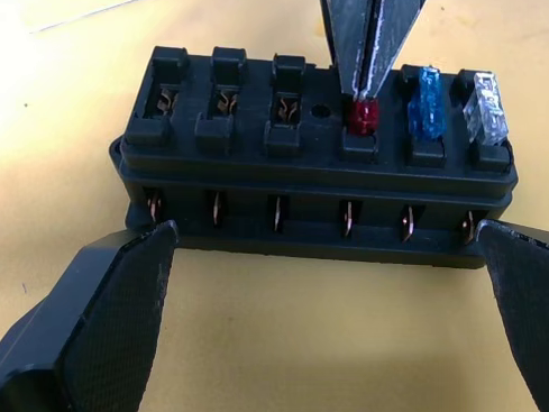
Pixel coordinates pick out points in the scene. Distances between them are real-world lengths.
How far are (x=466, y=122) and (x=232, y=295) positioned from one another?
0.073 metres

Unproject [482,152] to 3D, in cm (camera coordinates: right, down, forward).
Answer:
(4.7, -1.2, 9.9)

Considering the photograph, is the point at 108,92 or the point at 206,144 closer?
the point at 206,144

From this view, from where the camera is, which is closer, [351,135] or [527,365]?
[527,365]

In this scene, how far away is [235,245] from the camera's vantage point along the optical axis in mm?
116

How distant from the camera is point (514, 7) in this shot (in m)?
0.177

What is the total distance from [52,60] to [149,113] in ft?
0.248

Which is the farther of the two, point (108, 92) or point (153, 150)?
point (108, 92)

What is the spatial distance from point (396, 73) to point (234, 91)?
0.141ft

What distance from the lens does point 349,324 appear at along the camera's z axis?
111 millimetres

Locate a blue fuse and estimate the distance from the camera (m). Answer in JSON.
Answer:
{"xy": [427, 106], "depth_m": 0.102}

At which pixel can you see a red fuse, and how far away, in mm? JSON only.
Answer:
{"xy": [362, 115], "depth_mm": 99}

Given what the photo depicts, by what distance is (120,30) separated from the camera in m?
0.167

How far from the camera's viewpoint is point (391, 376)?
4.09 inches

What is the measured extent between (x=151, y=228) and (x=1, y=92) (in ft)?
0.314

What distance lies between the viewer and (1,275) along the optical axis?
116mm

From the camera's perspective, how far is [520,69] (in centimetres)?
15.8

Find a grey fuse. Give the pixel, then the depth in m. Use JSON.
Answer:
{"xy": [483, 110], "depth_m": 0.102}

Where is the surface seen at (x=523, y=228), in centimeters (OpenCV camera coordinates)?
(5.2, 0.5, 9.0)

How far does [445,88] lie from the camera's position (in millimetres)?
113
